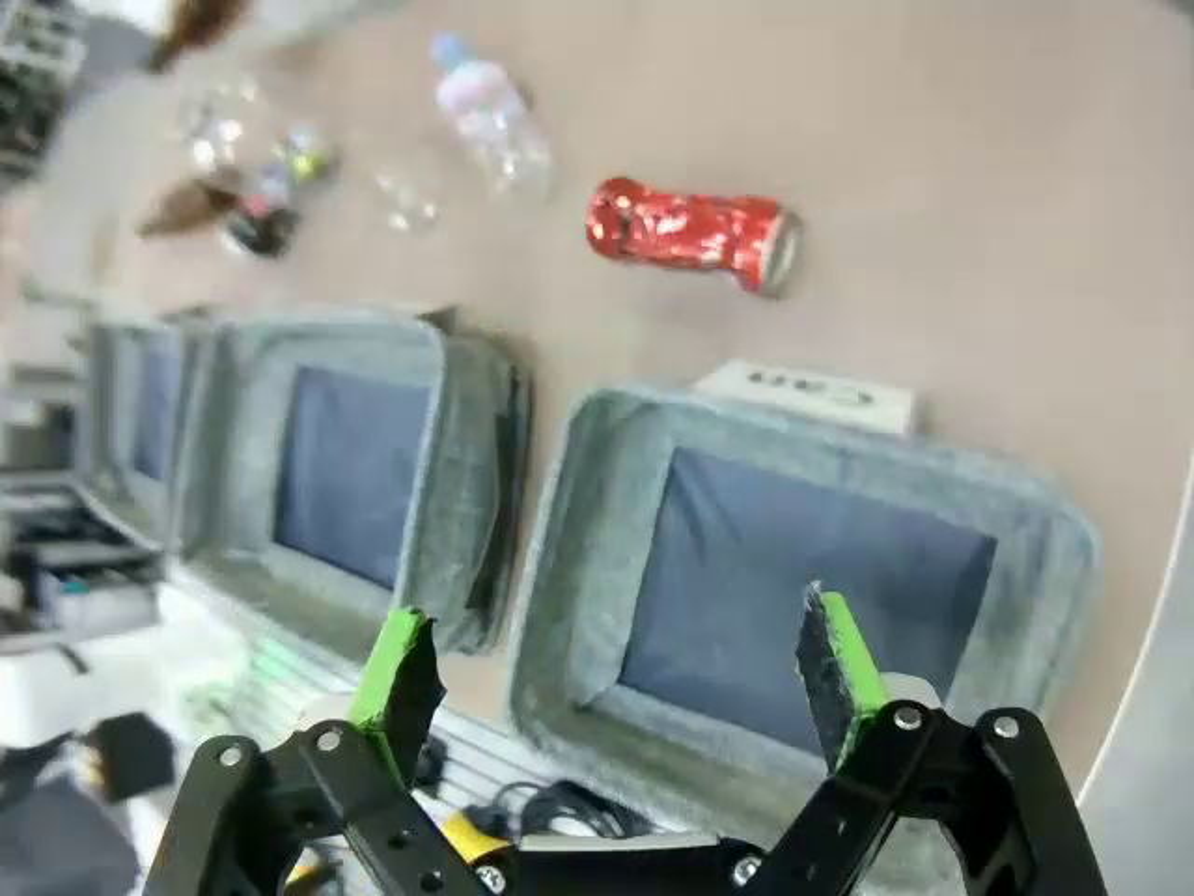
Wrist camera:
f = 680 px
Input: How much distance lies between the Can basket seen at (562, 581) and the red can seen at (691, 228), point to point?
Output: ~22.3 centimetres
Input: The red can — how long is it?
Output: It's about 12.7 centimetres long.
